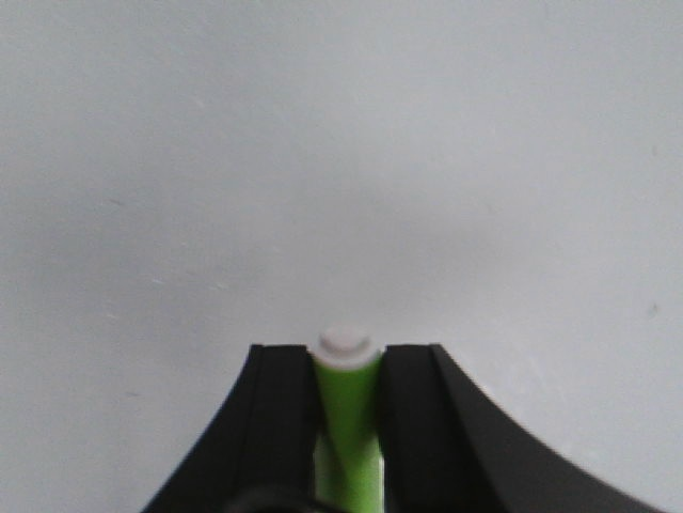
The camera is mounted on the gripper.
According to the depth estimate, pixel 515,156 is 7 inches from the camera.
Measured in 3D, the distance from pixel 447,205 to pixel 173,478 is 5 inches.
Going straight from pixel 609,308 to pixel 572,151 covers 2 inches.
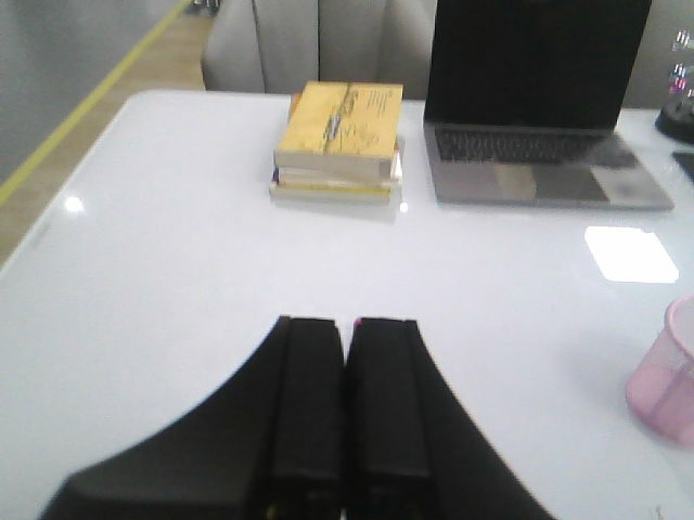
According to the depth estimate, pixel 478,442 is 3 inches from the camera.
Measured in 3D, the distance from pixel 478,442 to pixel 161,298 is 20 inches.
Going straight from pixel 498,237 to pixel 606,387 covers 8 inches.
